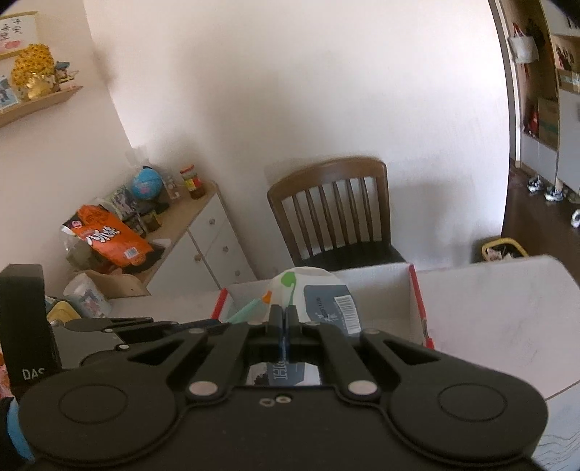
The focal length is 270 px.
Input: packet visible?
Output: Yes
